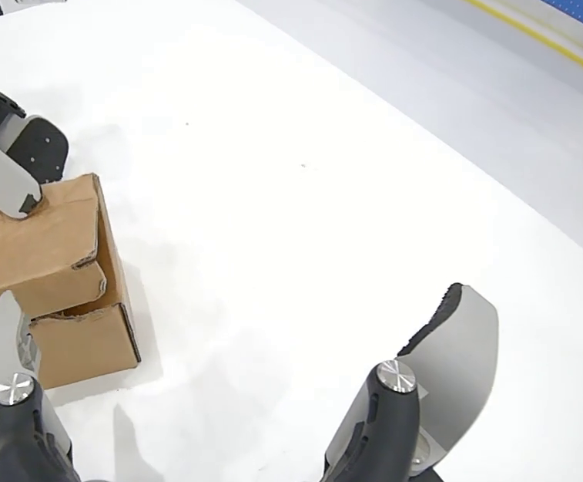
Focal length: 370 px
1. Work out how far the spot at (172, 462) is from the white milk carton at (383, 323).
No white milk carton in view, so I can't say.
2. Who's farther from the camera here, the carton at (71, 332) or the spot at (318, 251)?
The spot at (318, 251).
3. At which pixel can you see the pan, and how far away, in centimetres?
This photo doesn't show any pan.
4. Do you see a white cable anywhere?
Nope.
